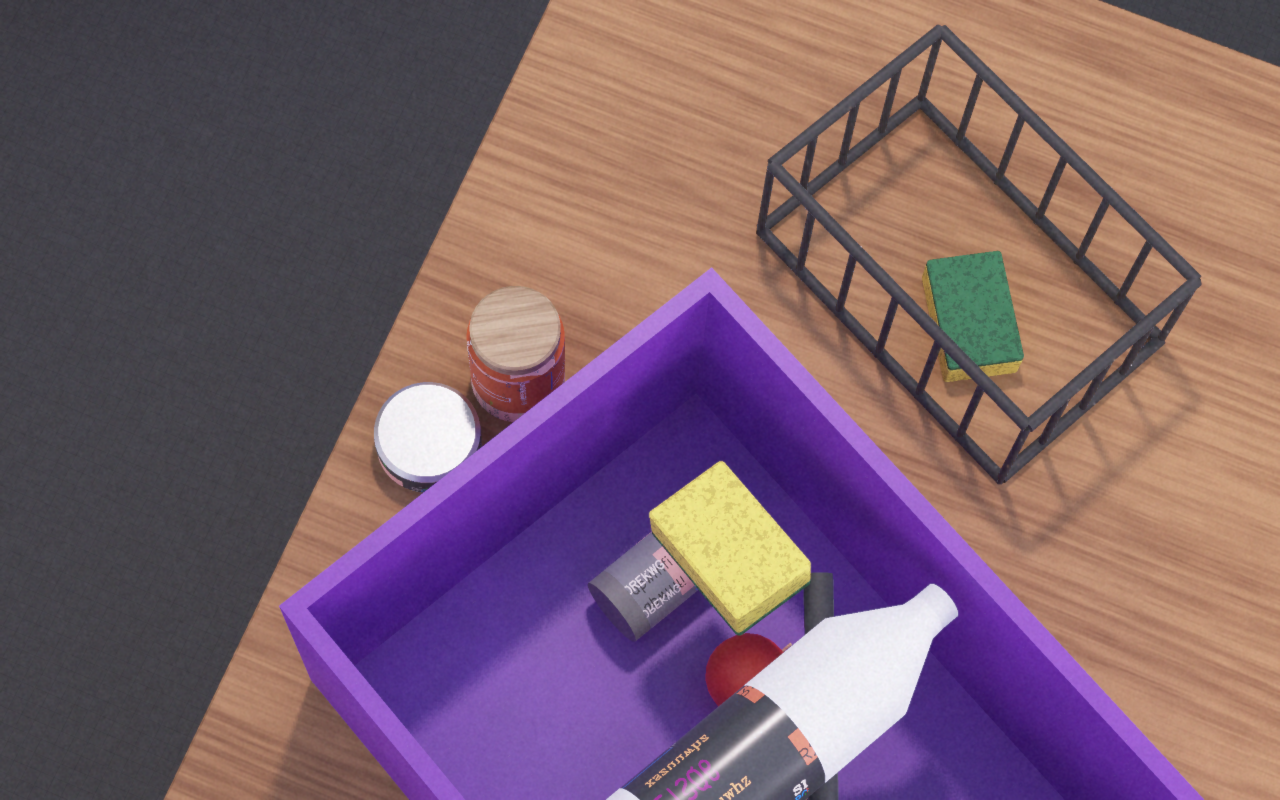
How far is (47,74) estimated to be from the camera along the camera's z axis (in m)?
3.08

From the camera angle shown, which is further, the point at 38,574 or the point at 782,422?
the point at 38,574

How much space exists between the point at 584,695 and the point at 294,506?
105.2cm

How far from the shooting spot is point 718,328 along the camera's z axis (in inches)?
72.46

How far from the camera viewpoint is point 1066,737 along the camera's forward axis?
70.58 inches

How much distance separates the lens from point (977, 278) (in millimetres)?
2011

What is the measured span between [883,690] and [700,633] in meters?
0.26

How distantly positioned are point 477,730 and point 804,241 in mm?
469

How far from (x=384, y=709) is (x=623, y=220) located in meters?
0.54

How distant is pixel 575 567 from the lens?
195.1 cm

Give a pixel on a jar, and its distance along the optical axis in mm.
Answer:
(515, 351), 1888 mm

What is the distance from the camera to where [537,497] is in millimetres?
1910

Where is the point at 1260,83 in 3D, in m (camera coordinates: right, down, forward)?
(0.535, -0.273, 2.117)

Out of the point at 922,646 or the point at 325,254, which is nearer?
the point at 922,646

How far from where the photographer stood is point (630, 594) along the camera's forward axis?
188.4 centimetres

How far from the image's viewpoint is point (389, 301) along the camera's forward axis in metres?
2.99

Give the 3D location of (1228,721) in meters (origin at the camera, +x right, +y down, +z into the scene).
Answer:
(0.461, 0.252, 1.924)

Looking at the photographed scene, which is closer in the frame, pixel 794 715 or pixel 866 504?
pixel 794 715
